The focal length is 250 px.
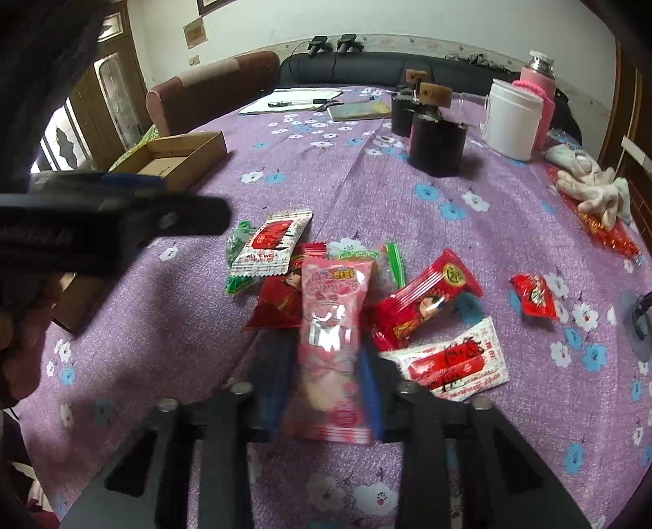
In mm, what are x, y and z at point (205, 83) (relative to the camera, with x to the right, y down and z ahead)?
(-672, -1076, 987)

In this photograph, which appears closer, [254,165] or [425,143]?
[425,143]

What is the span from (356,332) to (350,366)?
0.050 ft

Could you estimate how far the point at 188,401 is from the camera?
4.46 inches

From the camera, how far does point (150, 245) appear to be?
0.659 ft

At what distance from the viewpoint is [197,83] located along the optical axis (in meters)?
0.94

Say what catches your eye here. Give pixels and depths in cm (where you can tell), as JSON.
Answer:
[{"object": "pink packet", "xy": [332, 325], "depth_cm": 11.2}, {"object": "white-and-red packet", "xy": [273, 248], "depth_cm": 14.9}, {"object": "small red candy", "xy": [535, 301], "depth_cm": 11.4}, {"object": "cardboard box", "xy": [183, 156]}]

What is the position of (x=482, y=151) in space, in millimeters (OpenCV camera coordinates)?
(187, -145, 227)

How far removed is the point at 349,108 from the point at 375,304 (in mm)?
393

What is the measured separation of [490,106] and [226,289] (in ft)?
1.28

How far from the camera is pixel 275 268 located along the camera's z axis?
0.14m

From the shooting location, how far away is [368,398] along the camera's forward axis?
0.07 meters

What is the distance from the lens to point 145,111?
2.05 m

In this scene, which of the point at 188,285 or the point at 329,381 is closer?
the point at 329,381

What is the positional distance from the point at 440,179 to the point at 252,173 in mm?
198

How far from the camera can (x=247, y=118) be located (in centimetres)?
42.3

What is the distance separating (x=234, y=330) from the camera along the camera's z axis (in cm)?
14.1

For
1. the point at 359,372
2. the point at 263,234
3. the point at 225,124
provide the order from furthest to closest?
the point at 225,124 → the point at 263,234 → the point at 359,372
